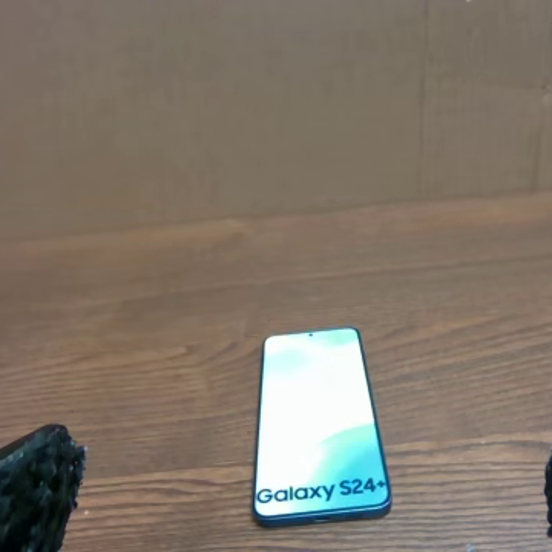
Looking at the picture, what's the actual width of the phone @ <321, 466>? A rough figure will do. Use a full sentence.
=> Width-wise, the phone @ <321, 466> comes in at 7 cm.
